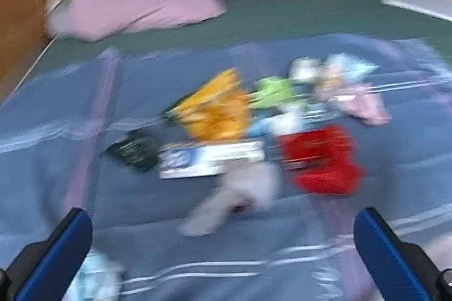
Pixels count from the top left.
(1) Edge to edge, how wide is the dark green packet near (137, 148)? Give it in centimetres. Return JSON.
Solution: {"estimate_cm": 6.5}
